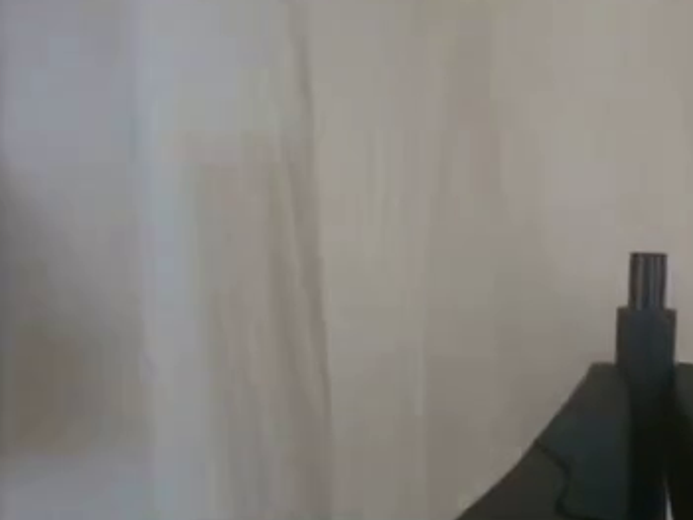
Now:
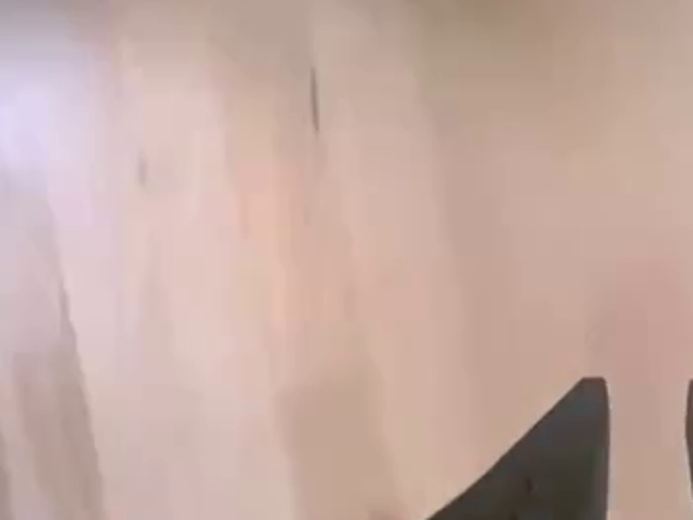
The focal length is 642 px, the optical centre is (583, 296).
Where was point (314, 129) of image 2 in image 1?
out of view
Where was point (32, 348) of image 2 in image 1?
[202, 171]
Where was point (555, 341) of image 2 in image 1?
out of view
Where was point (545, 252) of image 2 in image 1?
out of view
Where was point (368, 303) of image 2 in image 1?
out of view
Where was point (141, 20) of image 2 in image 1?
out of view
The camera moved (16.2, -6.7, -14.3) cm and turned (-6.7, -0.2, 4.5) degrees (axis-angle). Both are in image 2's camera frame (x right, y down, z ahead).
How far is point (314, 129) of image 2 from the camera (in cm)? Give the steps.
Match in image 1: out of view, so can't triangulate
Depth by eye ≈ 28.0 cm
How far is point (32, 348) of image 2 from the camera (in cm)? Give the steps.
Match in image 1: (202, 171)
Lens distortion: too large to triangulate
Depth by eye ≈ 30.1 cm
